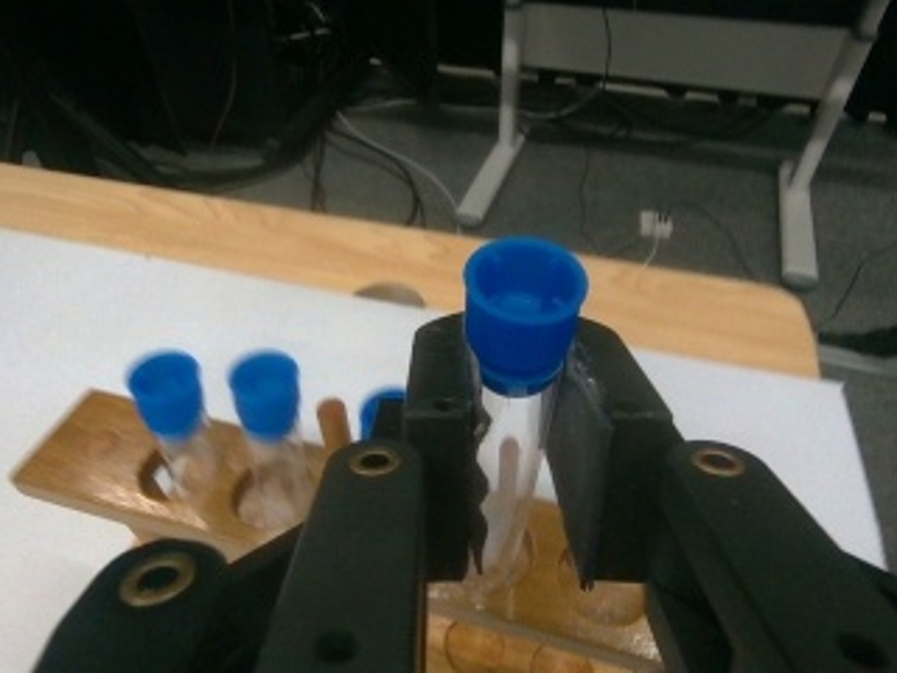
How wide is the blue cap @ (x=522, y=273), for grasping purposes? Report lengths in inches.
0.5 in
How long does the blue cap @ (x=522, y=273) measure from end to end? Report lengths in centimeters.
2.0 cm
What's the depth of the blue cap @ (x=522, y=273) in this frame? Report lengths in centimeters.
7.4 cm
